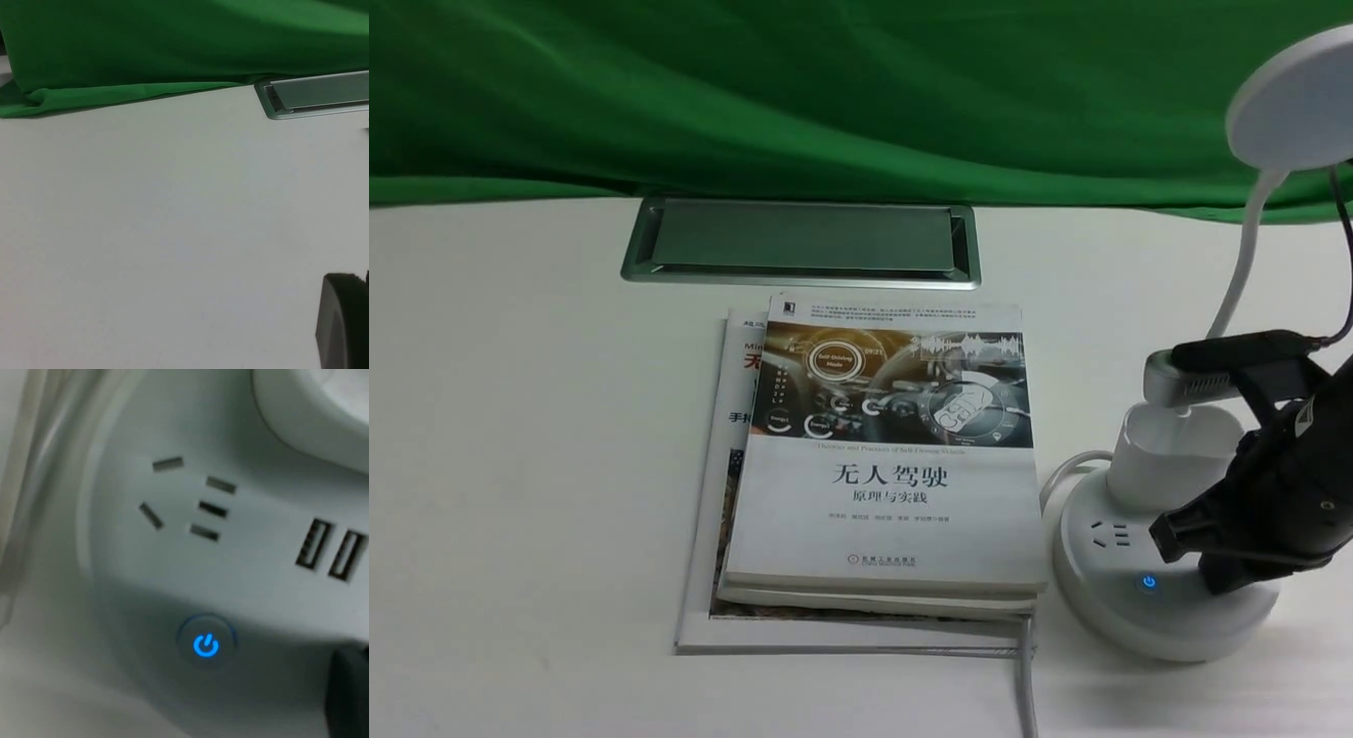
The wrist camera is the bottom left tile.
Estimate the real-world distance between the spot at pixel (8, 678) and the power button at pixel (206, 646). Report lengths in centimetres.
8.5 cm
Estimate the real-world distance between the spot at pixel (280, 693) and the spot at pixel (94, 471). Report lengths in centimetres.
7.7 cm
Estimate the real-world distance between the spot at pixel (203, 490) and the spot at pixel (265, 670). Report lengths in centimetres.
5.1 cm
Estimate the real-world distance between the spot at pixel (224, 600) and the spot at pixel (132, 629). Report lengths in centimetres.
2.7 cm
From the camera, how far is the spot at pixel (132, 629), in centimetres?
12.7 cm
The power button at pixel (206, 646) is how far from the camera, in centimetres?
12.4 cm
